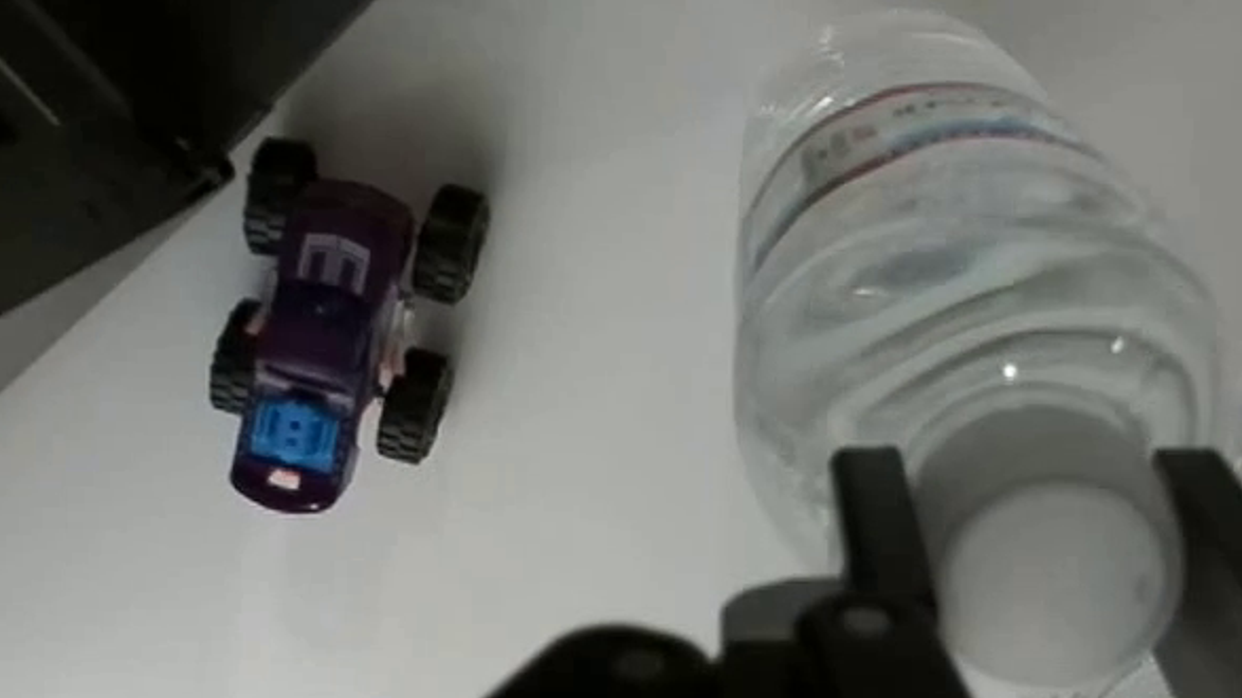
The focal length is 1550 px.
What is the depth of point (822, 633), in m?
0.125
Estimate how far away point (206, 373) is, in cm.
40.5
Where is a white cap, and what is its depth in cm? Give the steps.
Pixel: (1048, 525)
Endpoints: (1023, 407), (1079, 685)
Apparent span = sqrt((1079 - 1023)^2 + (685 - 407)^2) = 284 px
Real span ≈ 2.9 cm
Distance = focal length * real span / apparent span = 1550 * 2.9 / 284 = 15.8 cm
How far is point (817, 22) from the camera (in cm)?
38.0
